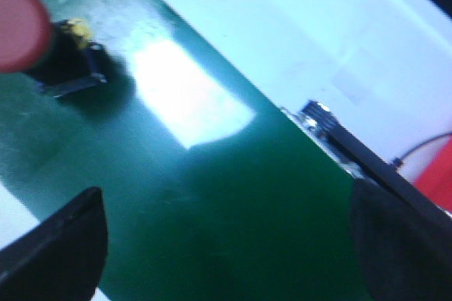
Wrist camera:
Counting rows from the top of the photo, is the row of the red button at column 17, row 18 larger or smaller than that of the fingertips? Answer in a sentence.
The row number is smaller for the red button at column 17, row 18.
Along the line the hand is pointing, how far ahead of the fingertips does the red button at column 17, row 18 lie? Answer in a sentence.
In the gripper's forward direction, the gap from the tips to the red button at column 17, row 18 measures 4.4cm.
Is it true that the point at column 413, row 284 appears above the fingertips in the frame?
No.
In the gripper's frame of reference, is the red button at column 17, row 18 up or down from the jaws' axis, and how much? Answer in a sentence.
The gripper's vertical error to the red button at column 17, row 18, expressed in its own frame, is 5.4cm up.
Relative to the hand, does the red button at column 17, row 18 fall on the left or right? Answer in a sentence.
To center on the red button at column 17, row 18, the arm must translate left.
